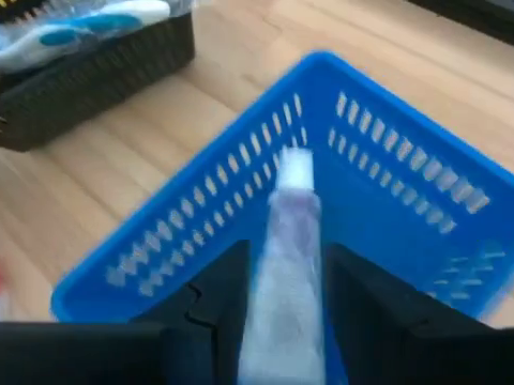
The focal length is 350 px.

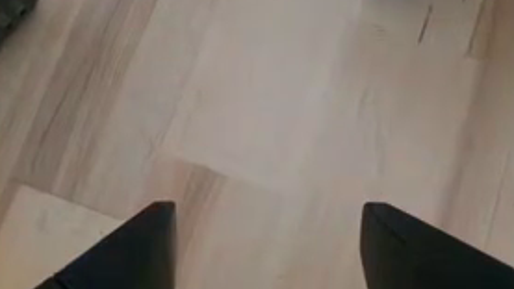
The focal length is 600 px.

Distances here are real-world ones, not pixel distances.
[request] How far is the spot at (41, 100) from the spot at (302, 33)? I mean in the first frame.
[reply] 0.161 m.
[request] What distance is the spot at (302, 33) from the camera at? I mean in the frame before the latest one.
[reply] 0.228 m.
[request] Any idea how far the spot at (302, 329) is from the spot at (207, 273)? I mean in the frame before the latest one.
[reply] 0.038 m.
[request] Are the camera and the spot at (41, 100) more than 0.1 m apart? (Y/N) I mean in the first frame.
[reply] Y.
